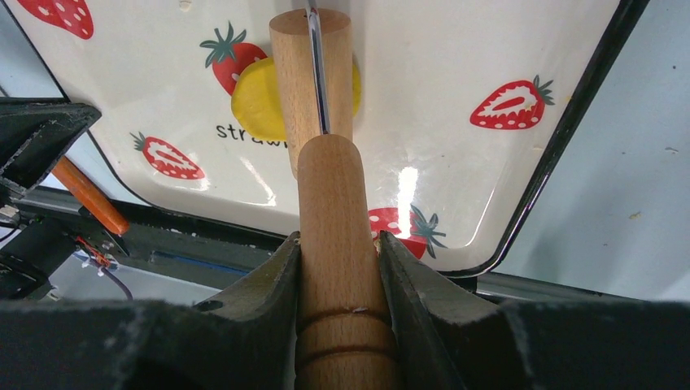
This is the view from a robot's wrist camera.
Which is at a greater distance from the camera, the point at 451,20 or the point at 48,42?
the point at 48,42
Is the point at 283,314 farther from the camera than the point at 521,127, or is it the other way around?
the point at 521,127
Give me the range from the camera to the point at 229,202. Measure in m.
0.336 m
Checking: how far is the point at 394,240 from the point at 229,202, in m?
0.247 m
Quick one: depth of the point at 450,55, in m?
0.183 m
What distance separates the point at 394,240 from the camera, in m?
0.128 m
